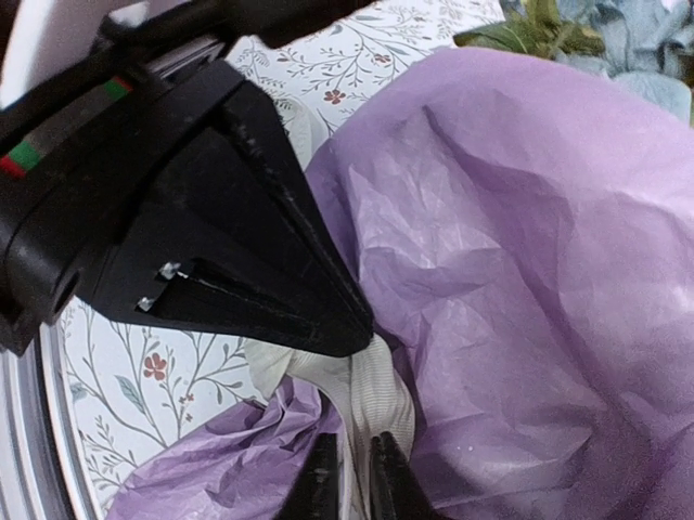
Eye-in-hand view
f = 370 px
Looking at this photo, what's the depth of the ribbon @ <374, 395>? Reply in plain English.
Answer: The distance from the camera to the ribbon @ <374, 395> is 10.7 cm.
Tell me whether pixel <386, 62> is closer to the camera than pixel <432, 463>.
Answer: nope
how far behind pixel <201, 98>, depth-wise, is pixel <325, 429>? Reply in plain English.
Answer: The depth of pixel <325, 429> exceeds that of pixel <201, 98> by 4.5 cm.
